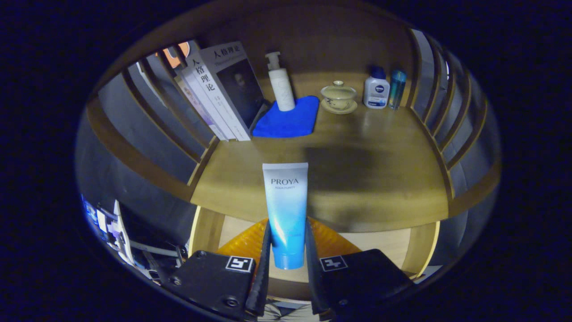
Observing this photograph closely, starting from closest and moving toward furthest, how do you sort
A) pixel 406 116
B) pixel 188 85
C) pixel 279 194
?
pixel 279 194, pixel 188 85, pixel 406 116

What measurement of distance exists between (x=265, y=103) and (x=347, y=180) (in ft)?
1.043

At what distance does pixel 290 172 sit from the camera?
11.9 cm

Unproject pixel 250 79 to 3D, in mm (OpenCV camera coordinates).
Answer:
(-99, -242, 296)

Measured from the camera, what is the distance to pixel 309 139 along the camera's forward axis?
28.3 cm

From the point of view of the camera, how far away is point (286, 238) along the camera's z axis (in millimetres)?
119

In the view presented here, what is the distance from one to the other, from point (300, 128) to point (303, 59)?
0.200 m

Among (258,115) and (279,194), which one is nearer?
(279,194)

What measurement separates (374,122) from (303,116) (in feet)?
0.554

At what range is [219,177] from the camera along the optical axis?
274 mm

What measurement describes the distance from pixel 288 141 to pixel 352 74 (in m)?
0.253

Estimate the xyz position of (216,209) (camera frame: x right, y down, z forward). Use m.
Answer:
(-0.138, 0.101, 0.232)

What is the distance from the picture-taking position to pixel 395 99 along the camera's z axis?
263mm

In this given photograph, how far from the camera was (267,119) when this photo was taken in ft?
1.077

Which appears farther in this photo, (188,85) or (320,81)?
(320,81)

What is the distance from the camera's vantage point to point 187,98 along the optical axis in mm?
218

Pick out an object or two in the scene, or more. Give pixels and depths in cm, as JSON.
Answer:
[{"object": "saucer", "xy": [339, 112], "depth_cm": 30.0}, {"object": "blue cloth", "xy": [290, 118], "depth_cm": 31.6}, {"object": "open drawer", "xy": [393, 243], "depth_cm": 20.6}, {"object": "white-to-blue cosmetic tube", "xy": [286, 210], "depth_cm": 12.1}, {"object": "slim teal bottle", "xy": [397, 88], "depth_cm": 23.2}, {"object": "wooden countertop", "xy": [357, 179], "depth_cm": 21.4}]

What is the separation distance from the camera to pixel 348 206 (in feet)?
0.631
